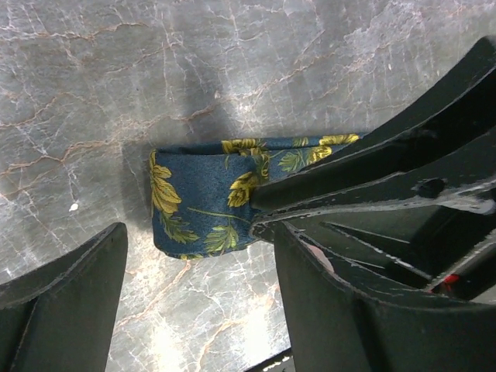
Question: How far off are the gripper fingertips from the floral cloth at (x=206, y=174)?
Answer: Estimated at 1.1 in.

